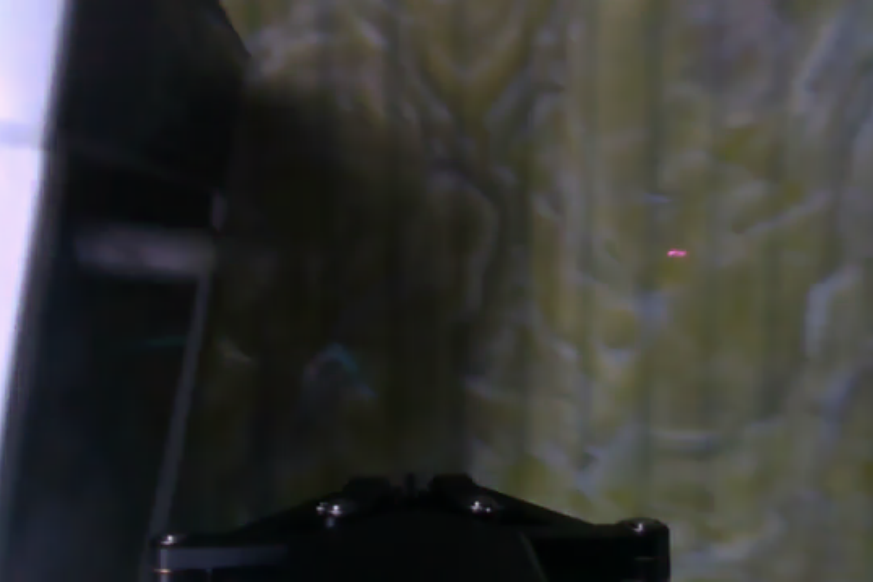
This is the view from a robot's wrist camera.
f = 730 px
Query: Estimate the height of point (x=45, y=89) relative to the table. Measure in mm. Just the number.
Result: 258
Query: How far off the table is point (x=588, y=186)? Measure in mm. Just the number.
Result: 0
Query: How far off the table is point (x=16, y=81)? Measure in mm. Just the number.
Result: 259
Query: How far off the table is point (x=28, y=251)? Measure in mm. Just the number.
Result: 257
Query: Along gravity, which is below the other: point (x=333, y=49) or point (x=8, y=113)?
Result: point (x=333, y=49)
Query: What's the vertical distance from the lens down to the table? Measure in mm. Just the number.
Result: 433
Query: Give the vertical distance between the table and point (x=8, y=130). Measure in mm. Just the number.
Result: 259
